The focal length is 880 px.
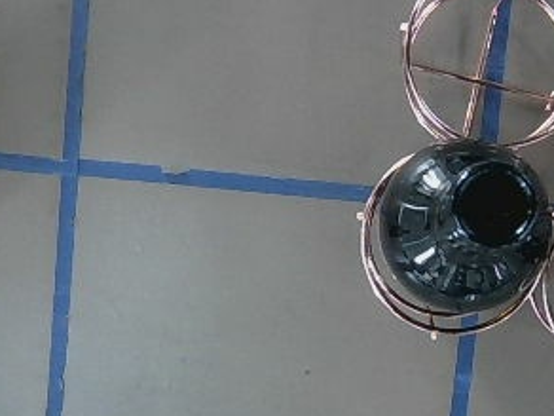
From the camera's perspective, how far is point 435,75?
1.655 feet

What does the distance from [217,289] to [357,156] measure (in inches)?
4.52

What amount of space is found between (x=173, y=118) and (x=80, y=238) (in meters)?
0.091

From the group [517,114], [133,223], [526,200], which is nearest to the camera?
[526,200]

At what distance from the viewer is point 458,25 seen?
50.2cm

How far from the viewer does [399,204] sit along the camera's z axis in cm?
35.0

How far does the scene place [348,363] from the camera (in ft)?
1.694

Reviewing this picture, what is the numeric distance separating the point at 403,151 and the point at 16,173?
0.230 metres

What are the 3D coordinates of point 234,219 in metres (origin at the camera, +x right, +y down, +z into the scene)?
(-0.025, 0.007, 0.525)

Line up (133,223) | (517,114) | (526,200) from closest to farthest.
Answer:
1. (526,200)
2. (517,114)
3. (133,223)

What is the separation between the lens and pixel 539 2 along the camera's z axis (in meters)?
0.484

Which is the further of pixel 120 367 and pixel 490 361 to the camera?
pixel 120 367

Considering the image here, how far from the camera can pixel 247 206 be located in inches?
20.63

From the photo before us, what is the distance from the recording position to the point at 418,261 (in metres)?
0.342

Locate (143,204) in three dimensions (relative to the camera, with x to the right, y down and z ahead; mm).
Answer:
(-78, -2, 534)

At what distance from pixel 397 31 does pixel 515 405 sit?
0.751 ft

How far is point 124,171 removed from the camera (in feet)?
1.756

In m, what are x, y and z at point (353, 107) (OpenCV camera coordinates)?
(0.045, -0.058, 0.513)

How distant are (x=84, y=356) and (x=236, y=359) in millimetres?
92

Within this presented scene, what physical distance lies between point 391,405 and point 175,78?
9.06 inches

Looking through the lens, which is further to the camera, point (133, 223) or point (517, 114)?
point (133, 223)

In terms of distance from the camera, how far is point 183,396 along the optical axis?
533 mm

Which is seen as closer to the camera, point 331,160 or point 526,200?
point 526,200
